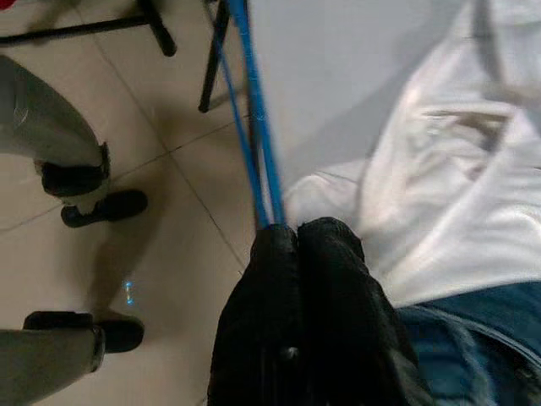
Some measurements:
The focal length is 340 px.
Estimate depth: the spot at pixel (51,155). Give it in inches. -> ~17.0 in
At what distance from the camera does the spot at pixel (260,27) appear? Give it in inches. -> ~8.1 in
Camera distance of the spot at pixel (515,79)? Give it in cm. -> ~19.1 cm
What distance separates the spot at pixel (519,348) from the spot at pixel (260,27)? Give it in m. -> ~0.198 m
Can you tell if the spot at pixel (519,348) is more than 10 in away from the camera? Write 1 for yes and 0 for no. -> 0
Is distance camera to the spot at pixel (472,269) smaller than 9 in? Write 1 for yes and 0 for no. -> 1
